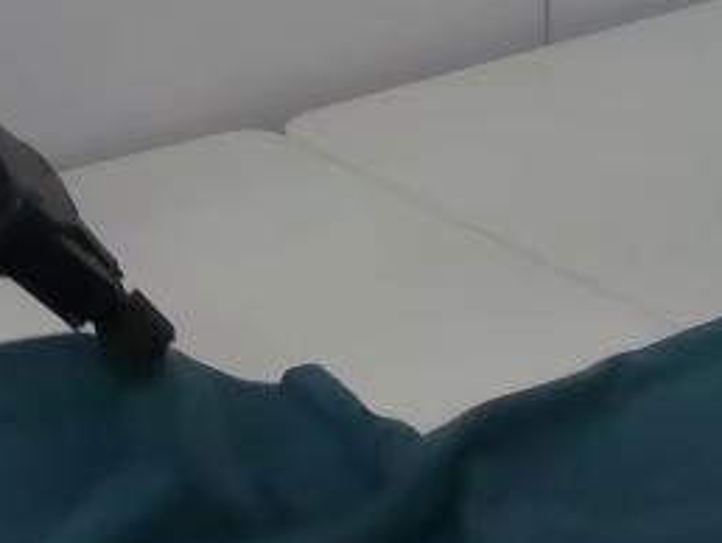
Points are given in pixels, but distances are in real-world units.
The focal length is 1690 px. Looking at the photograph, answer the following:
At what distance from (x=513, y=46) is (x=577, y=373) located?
0.46m

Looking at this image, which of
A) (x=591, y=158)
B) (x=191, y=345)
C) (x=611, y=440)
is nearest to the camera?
(x=611, y=440)

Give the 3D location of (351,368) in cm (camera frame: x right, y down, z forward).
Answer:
(-0.4, 3.7, 65.8)

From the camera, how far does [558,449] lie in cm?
57.3

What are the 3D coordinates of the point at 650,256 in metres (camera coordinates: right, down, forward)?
(0.123, -0.007, 0.734)

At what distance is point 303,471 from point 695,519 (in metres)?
0.13

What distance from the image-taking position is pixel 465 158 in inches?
34.00

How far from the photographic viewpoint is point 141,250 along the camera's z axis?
78.7 cm

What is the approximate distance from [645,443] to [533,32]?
1.672 feet

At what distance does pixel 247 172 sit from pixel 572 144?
16.7 centimetres

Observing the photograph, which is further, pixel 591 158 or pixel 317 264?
pixel 591 158

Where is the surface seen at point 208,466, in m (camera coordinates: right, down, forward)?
(-0.050, 0.064, 0.552)

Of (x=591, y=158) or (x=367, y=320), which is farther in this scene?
(x=591, y=158)

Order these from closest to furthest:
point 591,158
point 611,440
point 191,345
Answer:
1. point 611,440
2. point 191,345
3. point 591,158

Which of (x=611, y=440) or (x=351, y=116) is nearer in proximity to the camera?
(x=611, y=440)

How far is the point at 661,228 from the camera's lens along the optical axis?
76.2 centimetres

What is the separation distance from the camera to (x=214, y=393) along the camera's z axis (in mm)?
588

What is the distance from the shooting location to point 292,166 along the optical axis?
87.6cm

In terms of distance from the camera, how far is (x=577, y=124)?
0.90 metres

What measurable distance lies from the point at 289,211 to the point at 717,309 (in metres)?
0.23

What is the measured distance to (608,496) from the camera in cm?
54.8

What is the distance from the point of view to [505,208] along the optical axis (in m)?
0.80

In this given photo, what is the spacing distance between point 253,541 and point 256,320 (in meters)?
0.19
